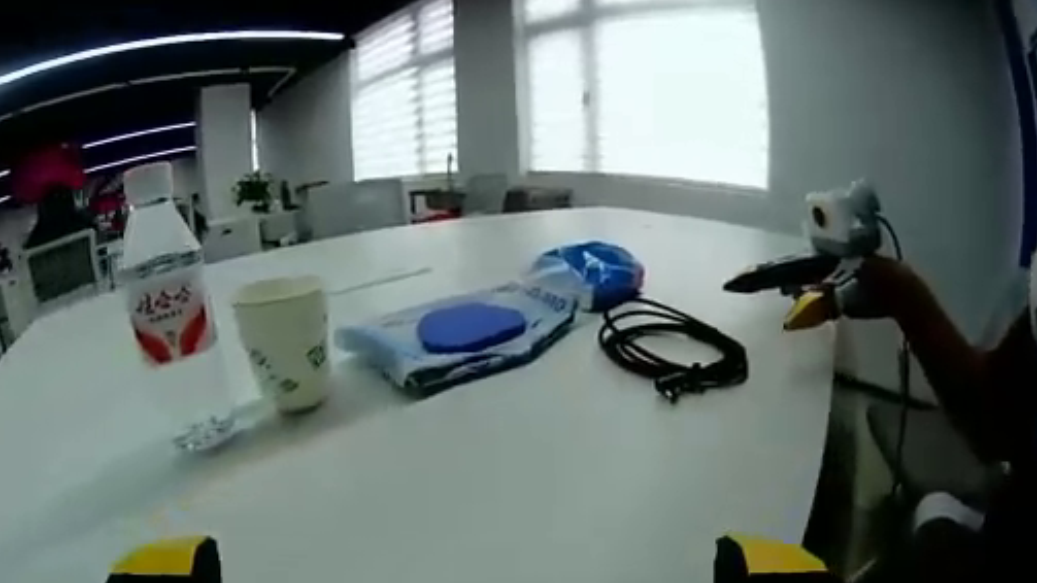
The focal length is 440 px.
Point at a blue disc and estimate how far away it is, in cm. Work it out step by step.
Location: (466, 328)
Edges: (417, 331), (524, 323)
Apparent size = sqrt((524 - 417)^2 + (331 - 323)^2) = 107 px
True size ≈ 9.5 cm
Depth = focal length * true size / apparent size = 440 * 9.5 / 107 = 39.1 cm
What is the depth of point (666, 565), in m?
0.15
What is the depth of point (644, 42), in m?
1.99
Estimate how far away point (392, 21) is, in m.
3.38
